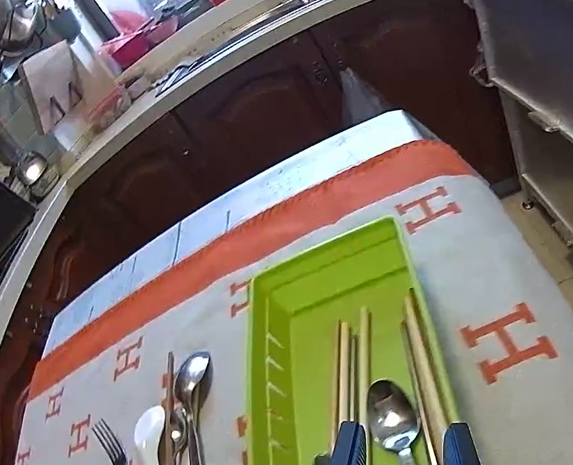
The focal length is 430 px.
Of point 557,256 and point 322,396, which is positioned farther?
point 557,256

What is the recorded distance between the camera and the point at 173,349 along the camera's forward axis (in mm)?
401

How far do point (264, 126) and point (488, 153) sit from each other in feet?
2.03

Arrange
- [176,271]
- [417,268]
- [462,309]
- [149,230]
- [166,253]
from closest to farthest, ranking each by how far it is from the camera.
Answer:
1. [462,309]
2. [417,268]
3. [176,271]
4. [166,253]
5. [149,230]

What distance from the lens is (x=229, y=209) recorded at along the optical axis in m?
0.55

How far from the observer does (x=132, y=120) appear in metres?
1.02

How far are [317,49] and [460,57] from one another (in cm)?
34.7

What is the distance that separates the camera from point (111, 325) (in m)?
0.52

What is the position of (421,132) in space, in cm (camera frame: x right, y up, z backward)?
(14.7, 11.9, -46.5)

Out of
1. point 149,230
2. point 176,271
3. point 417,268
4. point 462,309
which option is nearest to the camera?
point 462,309

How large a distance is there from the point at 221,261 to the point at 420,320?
0.25m

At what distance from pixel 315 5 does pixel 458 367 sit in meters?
0.92

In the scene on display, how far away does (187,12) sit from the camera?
55.35 inches

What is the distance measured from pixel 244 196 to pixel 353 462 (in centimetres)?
48.2

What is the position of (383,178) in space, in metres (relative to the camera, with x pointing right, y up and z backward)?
(0.092, 0.054, -0.407)

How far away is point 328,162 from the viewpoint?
503 millimetres

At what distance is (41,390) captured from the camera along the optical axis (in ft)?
1.79

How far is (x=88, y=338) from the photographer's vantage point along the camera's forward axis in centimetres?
54.2

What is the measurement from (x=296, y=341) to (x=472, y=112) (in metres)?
0.95

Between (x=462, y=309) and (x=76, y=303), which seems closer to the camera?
(x=462, y=309)

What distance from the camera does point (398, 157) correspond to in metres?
0.42

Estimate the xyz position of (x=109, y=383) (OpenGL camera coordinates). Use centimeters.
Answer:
(-20.9, -15.3, -43.4)

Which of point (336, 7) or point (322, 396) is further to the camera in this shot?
point (336, 7)
